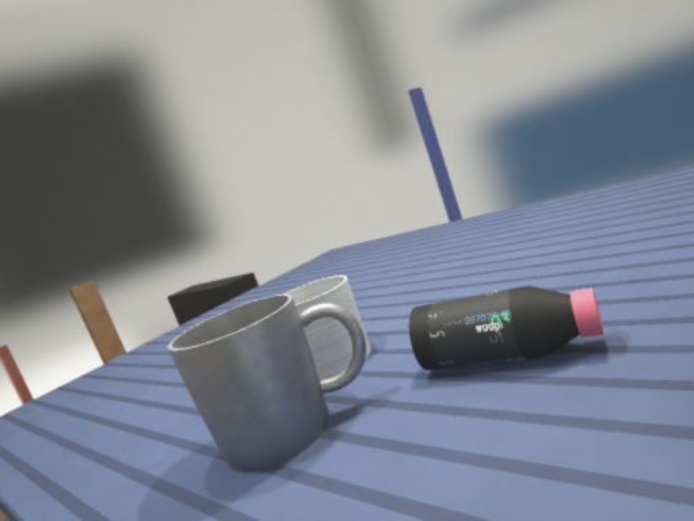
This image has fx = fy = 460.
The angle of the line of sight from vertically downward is 81 degrees.
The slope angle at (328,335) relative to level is 89 degrees.
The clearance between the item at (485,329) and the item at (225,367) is 1.3in.
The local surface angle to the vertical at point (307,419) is 5 degrees.
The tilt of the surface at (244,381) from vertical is 3 degrees.
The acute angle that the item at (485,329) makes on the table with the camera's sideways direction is 26 degrees.
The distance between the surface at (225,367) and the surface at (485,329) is 6.7in.
